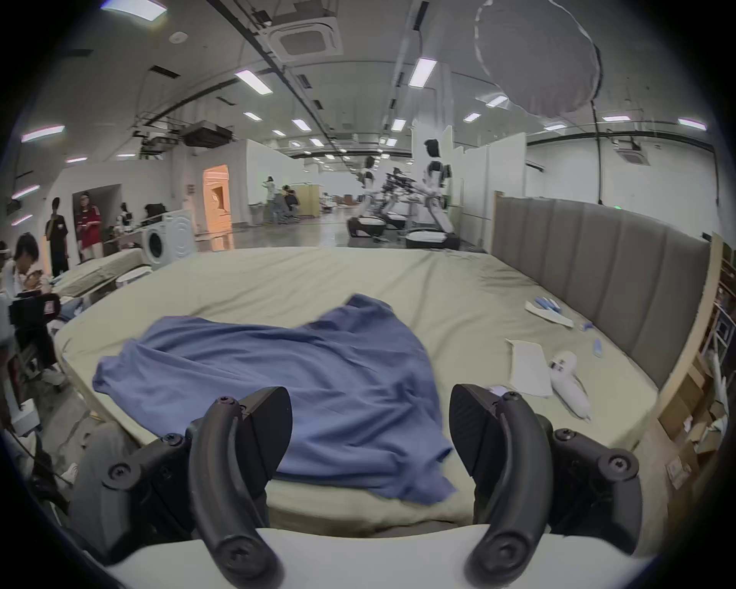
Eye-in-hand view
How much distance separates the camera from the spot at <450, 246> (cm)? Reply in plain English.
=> Looking through the camera, the spot at <450, 246> is about 256.9 centimetres away.
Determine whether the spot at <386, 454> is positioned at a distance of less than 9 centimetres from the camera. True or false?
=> false
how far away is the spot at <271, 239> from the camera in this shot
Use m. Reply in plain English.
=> The camera is separated from the spot at <271, 239> by 4.470 metres.
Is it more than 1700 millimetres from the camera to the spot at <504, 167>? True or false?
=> true
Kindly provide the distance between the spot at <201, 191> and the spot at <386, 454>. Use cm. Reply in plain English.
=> The direct distance between the spot at <201, 191> and the spot at <386, 454> works out to 895.2 centimetres.
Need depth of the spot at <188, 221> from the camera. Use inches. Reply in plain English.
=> In camera coordinates, the spot at <188, 221> has a depth of 88.5 inches.
